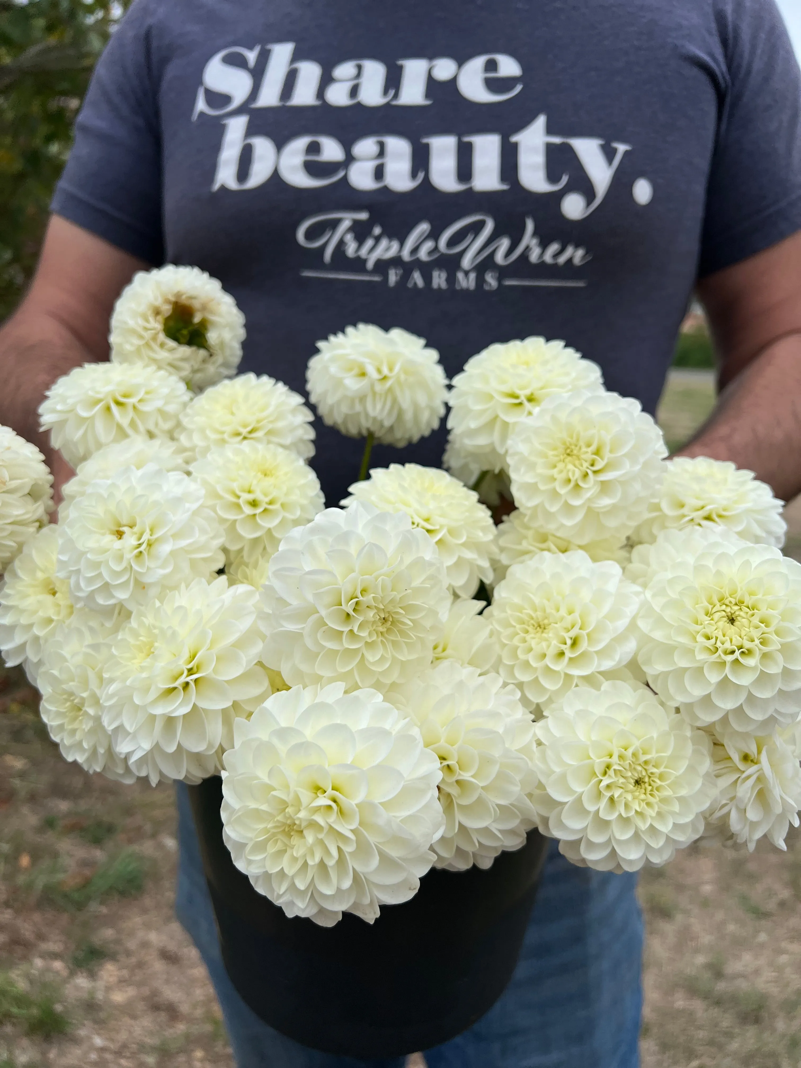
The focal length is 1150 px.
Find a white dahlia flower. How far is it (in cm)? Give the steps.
Location: (331, 802)
Edge pixels: (295, 687), (368, 922)
Size in the image = sqrt((368 - 295)^2 + (922 - 687)^2) = 246 px
Real size: about 14.9 cm
Distance = focal length * real size / size in the image = 1150 * 14.9 / 246 = 69.7 cm
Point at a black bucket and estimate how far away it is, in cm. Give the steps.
Location: (375, 959)
Edge pixels: (221, 940), (516, 959)
Size in the image = sqrt((516 - 221)^2 + (959 - 940)^2) = 296 px
Real size: about 23.5 cm
Distance = focal length * real size / size in the image = 1150 * 23.5 / 296 = 91.3 cm
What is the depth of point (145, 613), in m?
0.79
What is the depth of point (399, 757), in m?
0.69
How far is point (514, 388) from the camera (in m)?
0.93
